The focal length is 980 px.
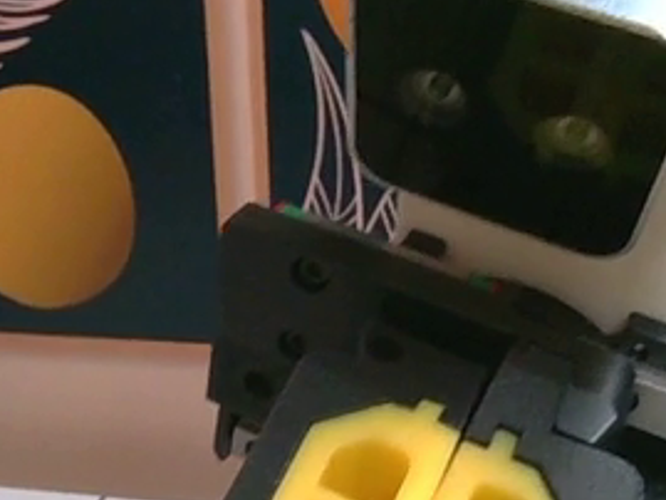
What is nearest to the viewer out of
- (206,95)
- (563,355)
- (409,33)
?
(409,33)

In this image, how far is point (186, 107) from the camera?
0.751 m

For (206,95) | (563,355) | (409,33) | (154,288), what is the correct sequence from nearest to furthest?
1. (409,33)
2. (563,355)
3. (206,95)
4. (154,288)

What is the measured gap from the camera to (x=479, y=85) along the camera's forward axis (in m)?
0.127

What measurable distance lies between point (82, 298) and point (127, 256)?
0.185 feet

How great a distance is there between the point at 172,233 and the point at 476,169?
0.658 metres

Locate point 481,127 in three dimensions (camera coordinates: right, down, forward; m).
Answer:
(0.020, -0.016, 0.133)

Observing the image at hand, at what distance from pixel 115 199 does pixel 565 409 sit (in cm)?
67.6

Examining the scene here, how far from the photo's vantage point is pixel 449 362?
14.9 centimetres

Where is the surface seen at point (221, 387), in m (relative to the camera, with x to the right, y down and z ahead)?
(-0.021, 0.026, 0.183)

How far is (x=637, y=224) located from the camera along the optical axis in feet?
0.440

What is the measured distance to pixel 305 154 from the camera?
743 mm

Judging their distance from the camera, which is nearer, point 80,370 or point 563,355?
point 563,355

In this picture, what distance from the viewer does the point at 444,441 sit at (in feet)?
0.449

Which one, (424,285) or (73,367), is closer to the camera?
(424,285)

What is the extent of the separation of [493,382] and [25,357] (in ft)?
2.452

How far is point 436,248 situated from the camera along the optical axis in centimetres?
17.1

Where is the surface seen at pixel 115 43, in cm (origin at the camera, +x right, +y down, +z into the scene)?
(-16.1, -15.1, 74.8)

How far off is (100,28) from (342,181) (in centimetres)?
21.2

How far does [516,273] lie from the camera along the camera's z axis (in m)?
0.169

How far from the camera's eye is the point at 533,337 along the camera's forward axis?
0.492 ft

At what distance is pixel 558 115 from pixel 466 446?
0.047 meters

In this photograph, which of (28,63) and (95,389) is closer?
(28,63)
